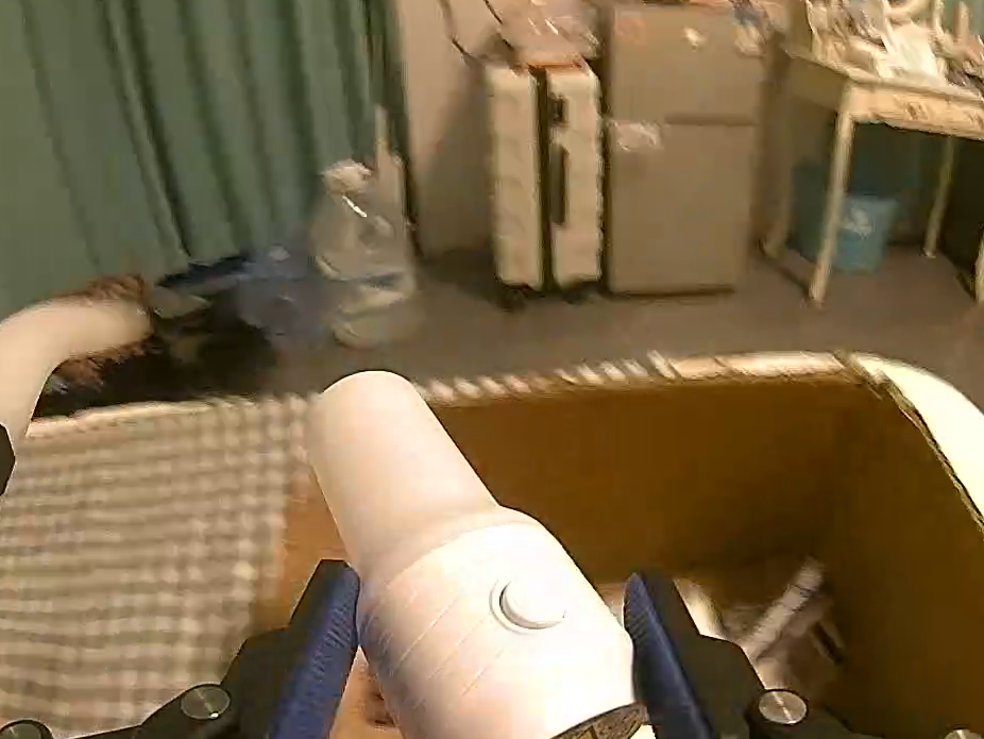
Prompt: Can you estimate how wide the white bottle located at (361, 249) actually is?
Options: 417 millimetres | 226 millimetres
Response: 226 millimetres

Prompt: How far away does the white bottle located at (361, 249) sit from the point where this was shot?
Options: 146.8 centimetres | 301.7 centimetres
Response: 146.8 centimetres

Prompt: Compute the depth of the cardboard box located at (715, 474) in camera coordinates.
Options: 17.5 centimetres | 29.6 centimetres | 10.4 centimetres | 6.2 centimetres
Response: 29.6 centimetres

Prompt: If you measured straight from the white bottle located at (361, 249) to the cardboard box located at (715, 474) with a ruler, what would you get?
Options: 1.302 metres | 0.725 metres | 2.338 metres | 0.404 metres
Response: 1.302 metres

